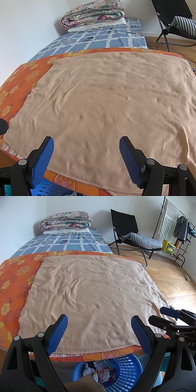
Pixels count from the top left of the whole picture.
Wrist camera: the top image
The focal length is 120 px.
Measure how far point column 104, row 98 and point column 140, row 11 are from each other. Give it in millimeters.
Estimated: 1662 mm.
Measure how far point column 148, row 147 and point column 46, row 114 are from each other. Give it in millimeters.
Estimated: 303 mm.
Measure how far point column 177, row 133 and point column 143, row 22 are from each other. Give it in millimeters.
Estimated: 1733 mm.
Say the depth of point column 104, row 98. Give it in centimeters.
34.4 cm, roughly.
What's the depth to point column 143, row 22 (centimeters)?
139.5 cm from the camera.
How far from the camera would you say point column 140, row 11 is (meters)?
Roughly 1.276 m from the viewpoint.
